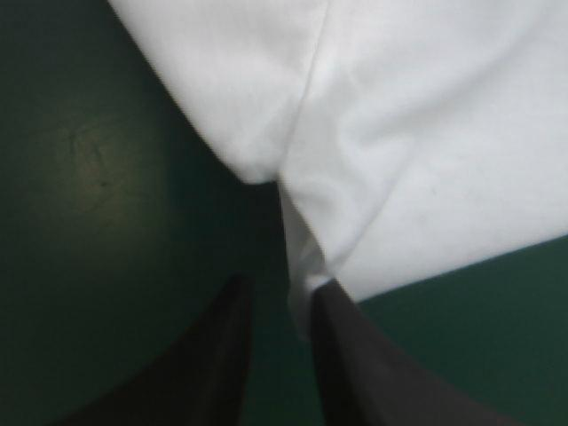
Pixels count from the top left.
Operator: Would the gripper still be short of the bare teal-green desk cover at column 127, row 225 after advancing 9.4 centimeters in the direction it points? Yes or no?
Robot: No.
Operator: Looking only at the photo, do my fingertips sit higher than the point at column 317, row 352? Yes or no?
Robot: Yes.
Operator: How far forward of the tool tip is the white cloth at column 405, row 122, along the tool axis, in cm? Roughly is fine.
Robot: Around 3 centimeters forward.
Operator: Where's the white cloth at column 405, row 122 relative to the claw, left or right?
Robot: It's right for the white cloth at column 405, row 122.
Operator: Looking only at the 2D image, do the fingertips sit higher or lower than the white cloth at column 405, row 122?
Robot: The fingertips are lower in the 2D image.
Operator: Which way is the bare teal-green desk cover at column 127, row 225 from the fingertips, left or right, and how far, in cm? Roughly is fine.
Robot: It comes to 6 centimeters to the left.
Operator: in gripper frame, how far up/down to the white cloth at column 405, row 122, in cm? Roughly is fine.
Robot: Go 4 centimeters up.
